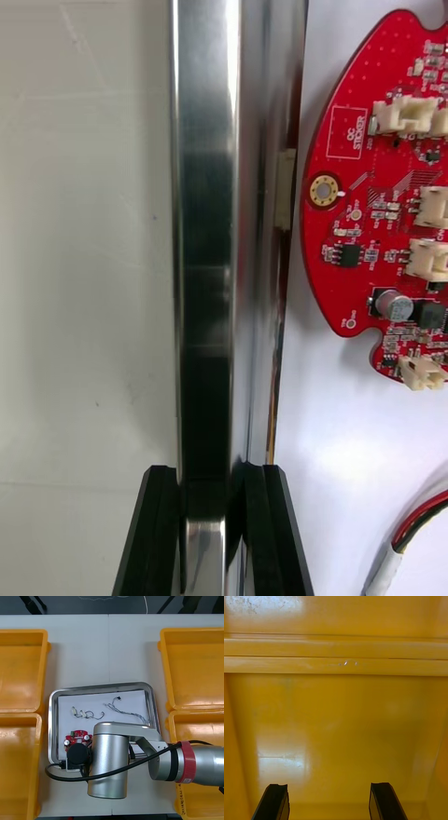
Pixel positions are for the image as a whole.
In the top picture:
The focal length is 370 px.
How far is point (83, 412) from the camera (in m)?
0.108
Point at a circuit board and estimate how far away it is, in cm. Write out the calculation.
Pixel: (388, 214)
Edges: (373, 28), (373, 367)
Span in the image = 367 − 28 = 339 px
True span ≈ 7.0 cm
Depth = focal length × true span / span in the image = 370 × 7.0 / 339 = 7.6 cm
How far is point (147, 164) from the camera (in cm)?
8.7
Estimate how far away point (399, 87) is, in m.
0.069
